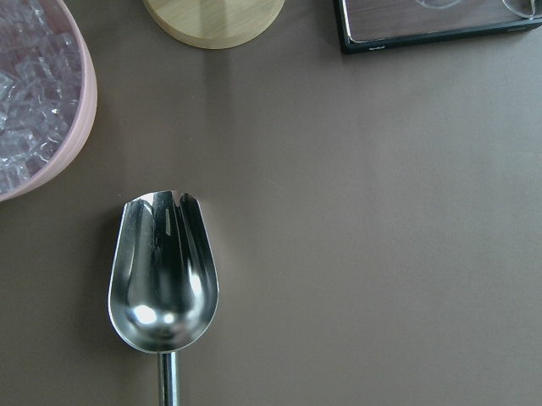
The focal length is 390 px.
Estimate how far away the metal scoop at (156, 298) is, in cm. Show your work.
Physical size: about 9.9 cm
Opposite edges: (107, 298), (218, 298)
Size in the image = 218 - 107 = 111 px
Depth = focal length * physical size / size in the image = 390 * 9.9 / 111 = 34.8 cm
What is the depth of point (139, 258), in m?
0.363
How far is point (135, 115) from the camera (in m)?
0.393
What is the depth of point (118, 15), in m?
0.397
